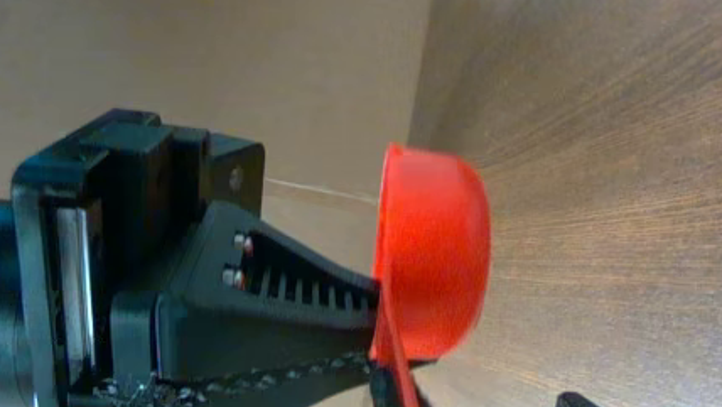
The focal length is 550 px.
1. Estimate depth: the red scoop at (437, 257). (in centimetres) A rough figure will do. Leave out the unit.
14
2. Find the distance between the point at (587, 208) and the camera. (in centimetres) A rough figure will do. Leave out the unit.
35
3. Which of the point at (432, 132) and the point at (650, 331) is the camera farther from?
point at (432, 132)
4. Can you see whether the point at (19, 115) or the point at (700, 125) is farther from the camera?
point at (19, 115)
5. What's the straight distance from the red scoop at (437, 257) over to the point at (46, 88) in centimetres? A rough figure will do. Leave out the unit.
90
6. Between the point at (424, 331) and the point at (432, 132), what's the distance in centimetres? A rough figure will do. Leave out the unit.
65
